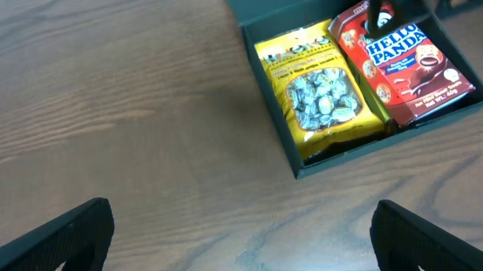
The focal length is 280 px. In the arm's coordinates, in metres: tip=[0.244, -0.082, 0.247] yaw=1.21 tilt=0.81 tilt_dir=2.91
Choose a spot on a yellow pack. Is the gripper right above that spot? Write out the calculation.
Yellow pack: at (330, 118)
Where the gripper would land: (268, 216)
Error right in the picture ~ 0.078 m
Error up in the picture ~ 0.111 m
Picture right, in the arm's axes = (cos(yaw), sin(yaw)) = (cos(1.21), sin(1.21)) = (0.353, 0.936)
Picture up, in the arm's axes = (-sin(yaw), cos(yaw)) = (-0.936, 0.353)
Move = error right * picture right + error up * picture up = 0.078 * (0.353, 0.936) + 0.111 * (-0.936, 0.353) = (-0.076, 0.112) m
Target = tip + move = (0.244, -0.082) + (-0.076, 0.112) = (0.168, 0.030) m
Length of the move = sqrt((-0.076)**2 + 0.112**2) = 0.135 m
Lined up (within 0.02 m)? 0.135 >= 0.02, so no
